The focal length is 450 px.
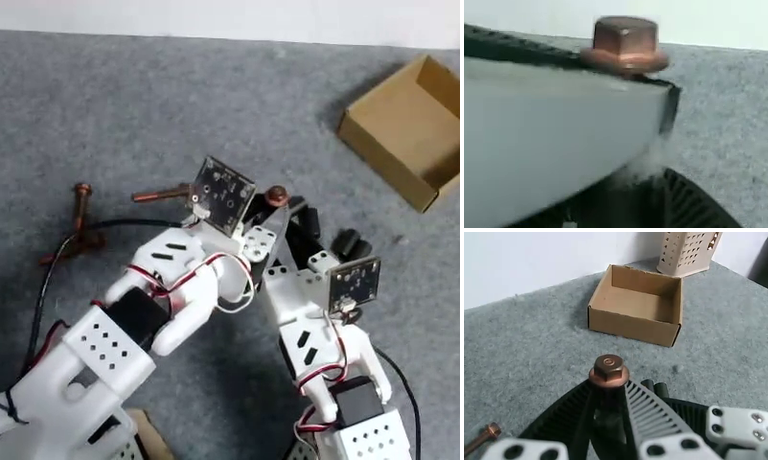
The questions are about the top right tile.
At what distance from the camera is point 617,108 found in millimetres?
86

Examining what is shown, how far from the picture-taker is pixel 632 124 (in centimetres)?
9.1

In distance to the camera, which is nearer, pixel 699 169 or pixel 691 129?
pixel 699 169

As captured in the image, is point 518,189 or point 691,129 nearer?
point 518,189

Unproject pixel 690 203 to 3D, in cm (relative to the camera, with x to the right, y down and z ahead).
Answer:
(1.8, 2.1, 10.7)

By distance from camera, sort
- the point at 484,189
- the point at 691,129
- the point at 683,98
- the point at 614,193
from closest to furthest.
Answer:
the point at 484,189, the point at 614,193, the point at 691,129, the point at 683,98

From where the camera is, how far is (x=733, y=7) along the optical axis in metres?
0.447

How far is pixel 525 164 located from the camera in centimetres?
7.1

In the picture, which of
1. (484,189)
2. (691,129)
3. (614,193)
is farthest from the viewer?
(691,129)

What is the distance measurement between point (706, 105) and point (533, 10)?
276 millimetres

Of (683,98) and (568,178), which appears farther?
(683,98)

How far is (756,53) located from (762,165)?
16.8cm

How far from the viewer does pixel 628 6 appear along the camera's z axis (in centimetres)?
49.7

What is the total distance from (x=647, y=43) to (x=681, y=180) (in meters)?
0.036

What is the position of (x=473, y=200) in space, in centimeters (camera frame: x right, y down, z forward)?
(-2.0, 1.2, 6.5)

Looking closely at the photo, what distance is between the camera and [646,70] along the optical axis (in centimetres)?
10.8

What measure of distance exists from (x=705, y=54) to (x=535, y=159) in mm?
405

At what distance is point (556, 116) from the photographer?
7.4 cm

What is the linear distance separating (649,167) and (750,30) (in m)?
0.376

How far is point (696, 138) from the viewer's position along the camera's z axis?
351 millimetres

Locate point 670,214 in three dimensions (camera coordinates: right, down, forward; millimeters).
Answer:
(13, 23, 106)

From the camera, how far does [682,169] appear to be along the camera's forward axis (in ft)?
1.051

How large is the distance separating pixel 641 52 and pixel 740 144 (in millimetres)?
247
